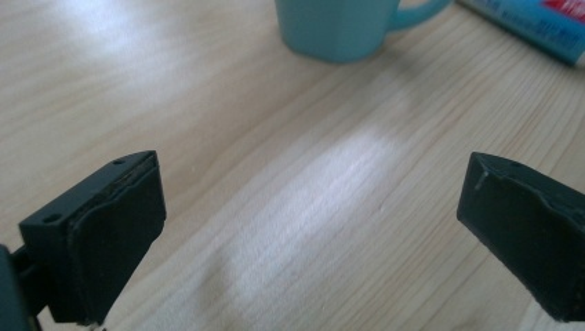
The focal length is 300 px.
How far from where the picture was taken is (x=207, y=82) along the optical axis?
0.597 feet

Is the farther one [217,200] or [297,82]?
[297,82]

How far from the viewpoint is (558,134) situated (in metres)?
0.161

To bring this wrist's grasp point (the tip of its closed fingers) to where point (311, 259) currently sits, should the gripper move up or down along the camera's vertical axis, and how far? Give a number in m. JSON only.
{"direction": "down", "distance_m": 0.045}

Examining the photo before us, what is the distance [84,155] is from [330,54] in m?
0.149

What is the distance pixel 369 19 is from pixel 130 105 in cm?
14.4

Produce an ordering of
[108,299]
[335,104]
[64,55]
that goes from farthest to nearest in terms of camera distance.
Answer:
[64,55]
[335,104]
[108,299]

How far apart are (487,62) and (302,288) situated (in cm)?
18.0

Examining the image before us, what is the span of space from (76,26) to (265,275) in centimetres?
22.1

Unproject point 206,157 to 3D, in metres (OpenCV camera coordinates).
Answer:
(-0.045, -0.004, 0.154)

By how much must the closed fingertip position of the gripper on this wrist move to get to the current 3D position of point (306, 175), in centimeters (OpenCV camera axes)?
(0.2, 1.0, 4.1)

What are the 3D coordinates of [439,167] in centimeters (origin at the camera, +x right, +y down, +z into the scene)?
(7.4, 0.1, 15.1)

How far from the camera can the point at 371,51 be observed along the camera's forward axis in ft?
0.624

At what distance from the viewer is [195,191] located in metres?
0.145

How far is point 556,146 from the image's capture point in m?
0.157

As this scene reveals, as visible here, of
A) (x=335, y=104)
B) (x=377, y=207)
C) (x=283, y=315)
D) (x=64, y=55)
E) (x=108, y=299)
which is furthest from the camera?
(x=64, y=55)

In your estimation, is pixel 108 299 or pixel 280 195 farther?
pixel 280 195

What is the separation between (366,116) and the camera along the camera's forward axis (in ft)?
0.550

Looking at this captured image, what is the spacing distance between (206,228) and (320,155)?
0.218ft

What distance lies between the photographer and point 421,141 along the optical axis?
159mm

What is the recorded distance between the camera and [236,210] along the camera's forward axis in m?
0.140

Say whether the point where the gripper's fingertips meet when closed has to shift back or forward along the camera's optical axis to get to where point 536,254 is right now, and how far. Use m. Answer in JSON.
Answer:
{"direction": "back", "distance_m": 0.048}

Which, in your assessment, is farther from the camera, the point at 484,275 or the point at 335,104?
the point at 335,104

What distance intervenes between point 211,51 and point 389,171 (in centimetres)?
13.7

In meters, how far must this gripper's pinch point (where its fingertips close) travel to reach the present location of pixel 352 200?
0.047

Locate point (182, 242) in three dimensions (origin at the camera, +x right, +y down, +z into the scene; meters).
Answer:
(-0.049, 0.034, 0.132)

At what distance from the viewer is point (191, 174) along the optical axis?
14.9 cm
